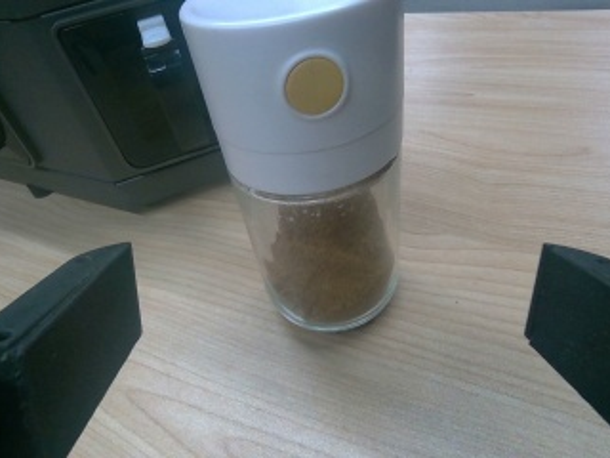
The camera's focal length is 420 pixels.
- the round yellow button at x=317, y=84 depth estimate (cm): 10
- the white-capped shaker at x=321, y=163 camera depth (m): 0.11
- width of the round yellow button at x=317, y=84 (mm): 14
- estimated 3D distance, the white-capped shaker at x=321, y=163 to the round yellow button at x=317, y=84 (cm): 2
